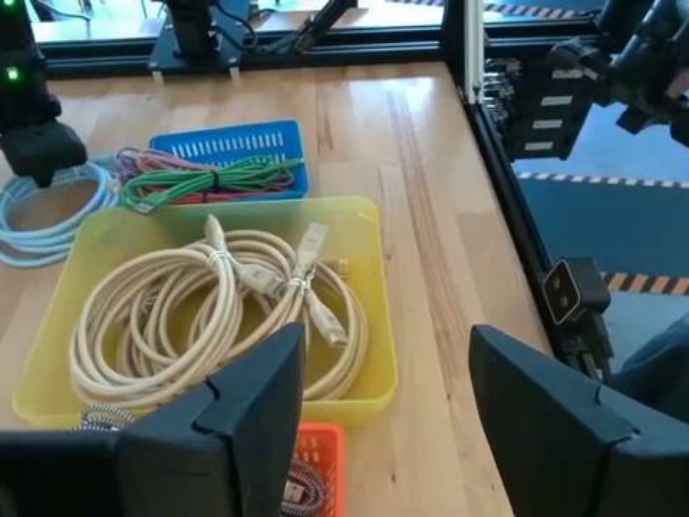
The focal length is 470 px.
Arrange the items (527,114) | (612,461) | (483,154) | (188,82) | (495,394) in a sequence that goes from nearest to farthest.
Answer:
(612,461), (495,394), (483,154), (188,82), (527,114)

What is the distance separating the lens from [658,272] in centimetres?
132.8

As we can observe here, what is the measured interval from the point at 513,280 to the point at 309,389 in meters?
0.225

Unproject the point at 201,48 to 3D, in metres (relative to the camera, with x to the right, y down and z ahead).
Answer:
(-0.198, -0.292, 0.644)

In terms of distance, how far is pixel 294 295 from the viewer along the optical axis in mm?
357

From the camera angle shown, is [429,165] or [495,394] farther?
[429,165]

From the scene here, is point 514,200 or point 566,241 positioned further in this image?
point 566,241

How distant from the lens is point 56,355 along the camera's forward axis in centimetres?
34.6

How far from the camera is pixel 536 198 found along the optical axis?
1.527 metres

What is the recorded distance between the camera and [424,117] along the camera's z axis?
23.49 inches

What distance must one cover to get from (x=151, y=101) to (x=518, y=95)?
539mm

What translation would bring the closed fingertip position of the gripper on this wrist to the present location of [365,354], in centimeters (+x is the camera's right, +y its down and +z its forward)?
(0.7, 5.7, 26.5)

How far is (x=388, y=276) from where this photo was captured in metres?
0.440

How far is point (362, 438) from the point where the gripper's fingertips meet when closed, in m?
0.263

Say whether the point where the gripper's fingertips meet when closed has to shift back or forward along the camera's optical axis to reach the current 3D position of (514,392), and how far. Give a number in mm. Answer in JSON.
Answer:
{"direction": "back", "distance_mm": 27}

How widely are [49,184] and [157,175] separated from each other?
186 mm

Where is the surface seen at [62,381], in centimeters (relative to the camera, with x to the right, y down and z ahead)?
(-21.2, 9.3, 34.5)

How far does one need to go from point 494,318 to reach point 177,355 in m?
0.271

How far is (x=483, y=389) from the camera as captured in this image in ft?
0.315

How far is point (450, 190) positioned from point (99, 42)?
0.564 meters

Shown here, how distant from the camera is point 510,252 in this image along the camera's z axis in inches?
17.99

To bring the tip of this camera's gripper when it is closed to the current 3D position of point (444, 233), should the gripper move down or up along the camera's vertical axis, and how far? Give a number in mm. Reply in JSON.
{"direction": "up", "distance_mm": 46}

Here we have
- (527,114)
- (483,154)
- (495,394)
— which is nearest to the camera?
(495,394)

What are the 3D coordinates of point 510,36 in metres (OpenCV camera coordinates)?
(0.247, -0.330, 0.692)

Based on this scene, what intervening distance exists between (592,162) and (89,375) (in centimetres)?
179.1

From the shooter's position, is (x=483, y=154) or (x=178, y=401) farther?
(x=483, y=154)

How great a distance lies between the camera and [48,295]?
1.410ft
